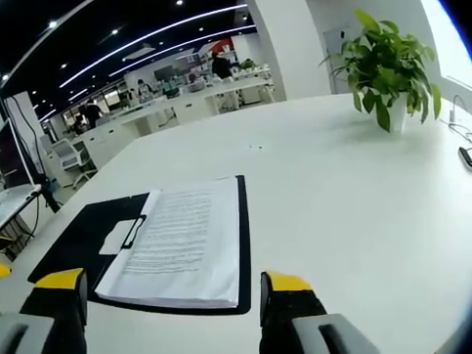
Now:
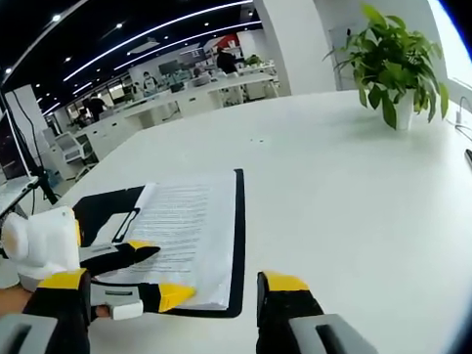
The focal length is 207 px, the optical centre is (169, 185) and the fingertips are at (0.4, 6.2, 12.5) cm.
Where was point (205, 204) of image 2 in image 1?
[209, 208]
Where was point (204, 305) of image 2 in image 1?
[214, 303]
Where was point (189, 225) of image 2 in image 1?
[194, 227]
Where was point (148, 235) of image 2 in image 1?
[155, 239]
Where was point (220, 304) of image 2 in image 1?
[230, 301]
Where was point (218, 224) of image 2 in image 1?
[223, 226]
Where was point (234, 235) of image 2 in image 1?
[239, 236]
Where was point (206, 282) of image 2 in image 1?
[215, 281]
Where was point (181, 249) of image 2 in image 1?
[189, 251]
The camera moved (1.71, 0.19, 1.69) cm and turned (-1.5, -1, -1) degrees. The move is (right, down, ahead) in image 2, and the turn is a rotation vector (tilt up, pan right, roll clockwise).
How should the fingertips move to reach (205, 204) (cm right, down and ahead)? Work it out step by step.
In image 1: (209, 208)
Lens distortion: small
Corrected for the turn = (209, 208) rotated by (1.5, 1, 1) degrees = (212, 203)
Parallax in x = 212 - 205 = 7 px, too small to triangulate
Depth ≈ 35.6 cm
Right of the camera ≈ 6.4 cm
Down from the camera ≈ 3.4 cm
From the fingertips = (right, down, depth) - fingertips = (6.4, 3.4, 35.6) - (0.4, 6.2, 12.5) = (6.0, -2.8, 23.1) cm
Is that point where the fingertips would close? no
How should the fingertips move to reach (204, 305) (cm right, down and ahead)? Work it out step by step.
In image 1: (214, 303)
Lens distortion: too large to triangulate
Depth ≈ 19.5 cm
Right of the camera ≈ 3.9 cm
Down from the camera ≈ 13.1 cm
From the fingertips = (right, down, depth) - fingertips = (3.9, 13.1, 19.5) - (0.4, 6.2, 12.5) = (3.5, 6.9, 7.0) cm
Is that point where the fingertips would close? no
